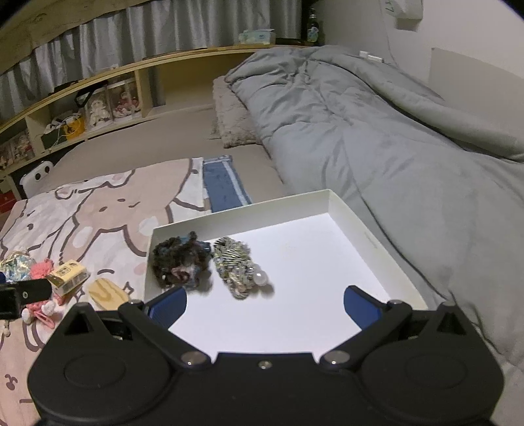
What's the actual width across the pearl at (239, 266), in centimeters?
Approximately 5.0 cm.
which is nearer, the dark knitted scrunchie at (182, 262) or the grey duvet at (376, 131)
The dark knitted scrunchie is closer to the camera.
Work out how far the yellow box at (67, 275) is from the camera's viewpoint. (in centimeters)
Looks like 30.5 cm.
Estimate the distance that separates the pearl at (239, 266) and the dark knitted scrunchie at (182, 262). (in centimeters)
8.1 cm or so.
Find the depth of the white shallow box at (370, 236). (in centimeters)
32.9 cm or so.
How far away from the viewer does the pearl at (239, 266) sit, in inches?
The depth is 12.5 in.
